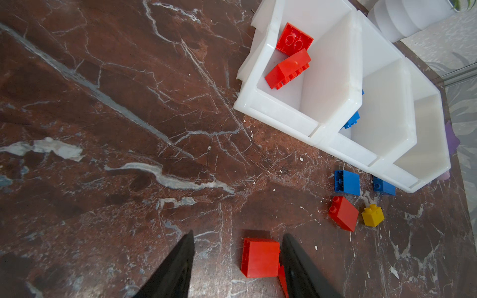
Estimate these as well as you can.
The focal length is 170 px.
Q: If the photo were rotated 180 degrees, which side of the yellow lego located at (373, 216) would the red square lego located at (260, 264) be on, right or left? Answer in JSON.
A: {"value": "right"}
Q: If the yellow lego located at (373, 216) is struck on the side facing toward the red square lego located at (260, 264), which way does it get knocked from the camera's view, left or right? Answer in JSON.
A: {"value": "right"}
